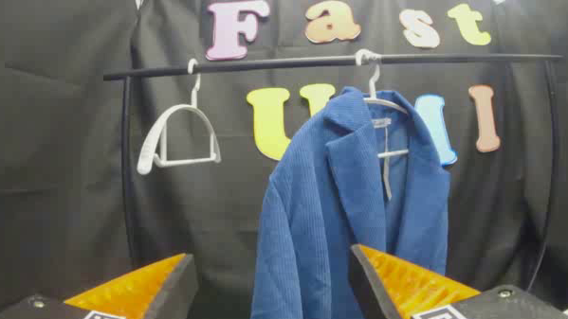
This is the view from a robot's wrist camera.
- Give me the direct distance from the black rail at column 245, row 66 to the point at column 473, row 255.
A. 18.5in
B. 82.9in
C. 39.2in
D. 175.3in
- C. 39.2in
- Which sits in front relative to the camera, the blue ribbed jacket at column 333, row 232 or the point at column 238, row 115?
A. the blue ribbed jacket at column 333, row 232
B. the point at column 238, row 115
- A. the blue ribbed jacket at column 333, row 232
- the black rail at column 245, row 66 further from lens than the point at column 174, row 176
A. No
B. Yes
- A. No
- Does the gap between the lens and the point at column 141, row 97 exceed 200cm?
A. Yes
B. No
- B. No
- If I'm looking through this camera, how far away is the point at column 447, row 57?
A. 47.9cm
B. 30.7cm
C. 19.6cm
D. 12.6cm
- A. 47.9cm
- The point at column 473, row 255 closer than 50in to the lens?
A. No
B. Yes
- B. Yes
